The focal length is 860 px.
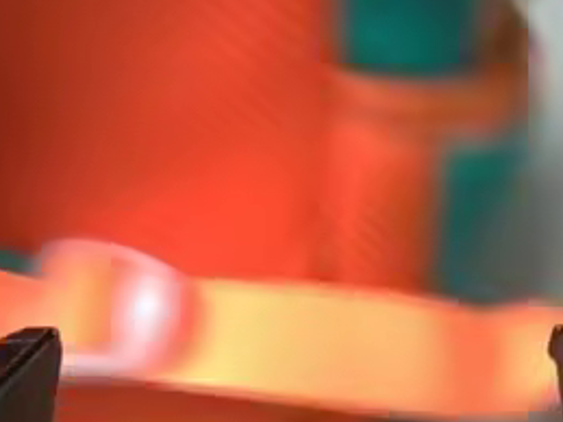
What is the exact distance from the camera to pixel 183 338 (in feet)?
0.604

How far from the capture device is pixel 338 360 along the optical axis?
18.2 cm

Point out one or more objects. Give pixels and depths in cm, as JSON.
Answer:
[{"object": "orange strap", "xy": [294, 340], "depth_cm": 18.4}]

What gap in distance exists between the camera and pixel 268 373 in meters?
0.183

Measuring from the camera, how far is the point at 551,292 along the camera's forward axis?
0.284 metres

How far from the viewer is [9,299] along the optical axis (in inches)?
7.58

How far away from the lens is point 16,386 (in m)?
0.100
